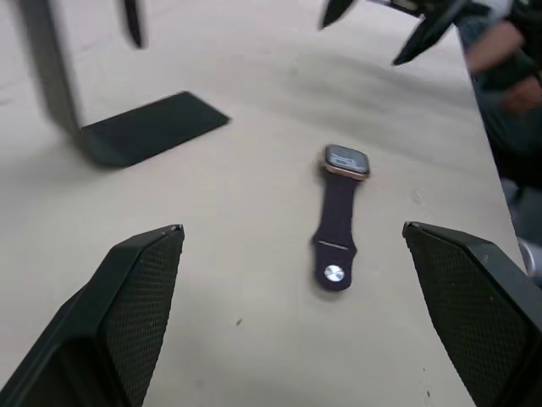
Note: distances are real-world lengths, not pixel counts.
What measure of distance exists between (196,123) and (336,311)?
180mm

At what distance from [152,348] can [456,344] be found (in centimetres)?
7.0

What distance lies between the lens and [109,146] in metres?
0.225

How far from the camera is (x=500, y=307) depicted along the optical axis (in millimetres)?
62

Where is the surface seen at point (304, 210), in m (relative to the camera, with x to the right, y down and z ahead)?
(0.024, 0.004, 0.219)

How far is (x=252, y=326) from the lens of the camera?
150 millimetres

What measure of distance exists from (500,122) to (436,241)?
1.152m

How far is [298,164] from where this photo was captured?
253mm

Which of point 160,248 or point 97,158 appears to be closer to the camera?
point 160,248

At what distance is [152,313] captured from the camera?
77 millimetres

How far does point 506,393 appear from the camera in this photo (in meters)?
0.061

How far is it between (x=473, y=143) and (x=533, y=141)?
2.789ft

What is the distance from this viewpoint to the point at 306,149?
10.57 inches

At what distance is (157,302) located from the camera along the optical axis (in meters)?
0.080

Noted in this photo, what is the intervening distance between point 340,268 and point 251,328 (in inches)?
2.53

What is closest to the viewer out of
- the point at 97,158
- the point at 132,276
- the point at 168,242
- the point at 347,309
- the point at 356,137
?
the point at 132,276

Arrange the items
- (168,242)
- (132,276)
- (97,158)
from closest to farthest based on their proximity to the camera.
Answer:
(132,276)
(168,242)
(97,158)

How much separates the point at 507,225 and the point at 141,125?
286 mm

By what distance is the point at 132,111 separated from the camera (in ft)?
0.852

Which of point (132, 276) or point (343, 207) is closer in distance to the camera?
point (132, 276)

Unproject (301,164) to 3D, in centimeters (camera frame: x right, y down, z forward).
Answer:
(2.6, -3.1, 25.4)

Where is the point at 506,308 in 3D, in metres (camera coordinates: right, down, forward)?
(0.044, 0.019, 0.060)

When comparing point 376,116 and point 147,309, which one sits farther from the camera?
point 376,116
